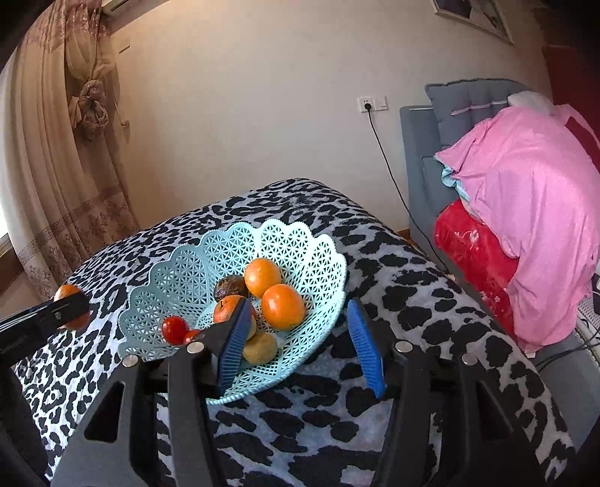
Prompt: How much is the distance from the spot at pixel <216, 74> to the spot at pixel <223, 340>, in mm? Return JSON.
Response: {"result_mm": 1307}

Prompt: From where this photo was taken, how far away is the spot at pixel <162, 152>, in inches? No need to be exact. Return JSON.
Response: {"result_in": 42}

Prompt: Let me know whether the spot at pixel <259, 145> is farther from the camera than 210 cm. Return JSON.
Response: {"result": false}

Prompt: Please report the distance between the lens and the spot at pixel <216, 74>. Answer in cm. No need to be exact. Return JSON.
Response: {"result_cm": 91}

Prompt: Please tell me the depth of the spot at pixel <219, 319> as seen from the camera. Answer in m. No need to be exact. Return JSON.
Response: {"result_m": 0.18}

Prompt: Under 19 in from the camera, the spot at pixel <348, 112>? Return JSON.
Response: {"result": false}

